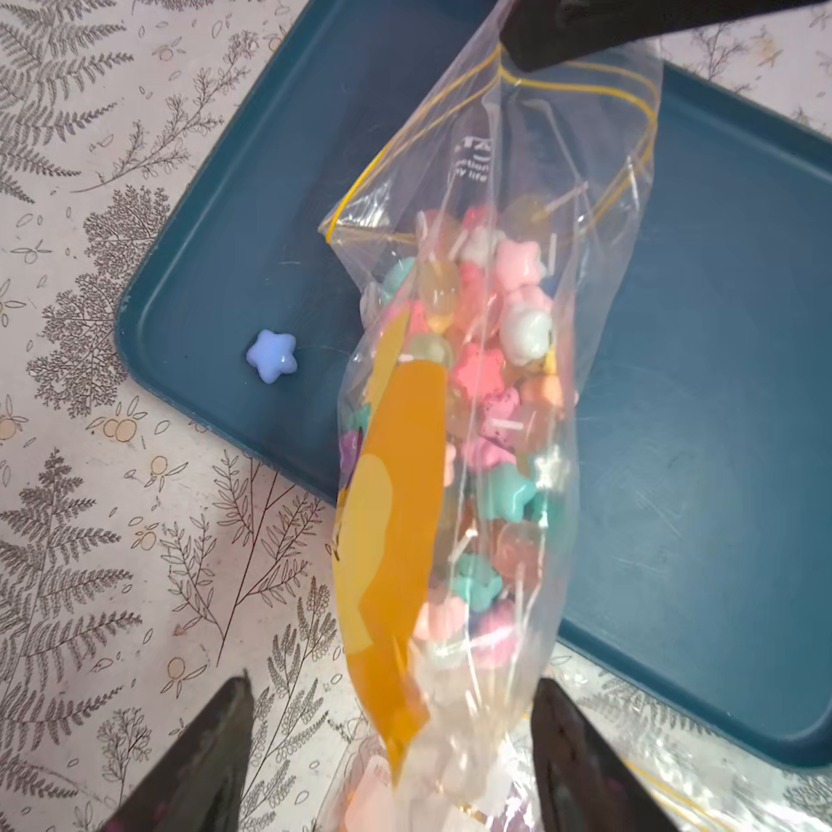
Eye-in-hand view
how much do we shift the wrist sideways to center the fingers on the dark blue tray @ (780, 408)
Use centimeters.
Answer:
right 18.4
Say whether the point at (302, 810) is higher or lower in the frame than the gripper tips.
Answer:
lower
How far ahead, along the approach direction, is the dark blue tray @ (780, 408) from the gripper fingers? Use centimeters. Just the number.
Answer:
14.0
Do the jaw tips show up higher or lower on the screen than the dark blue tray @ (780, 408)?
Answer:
lower
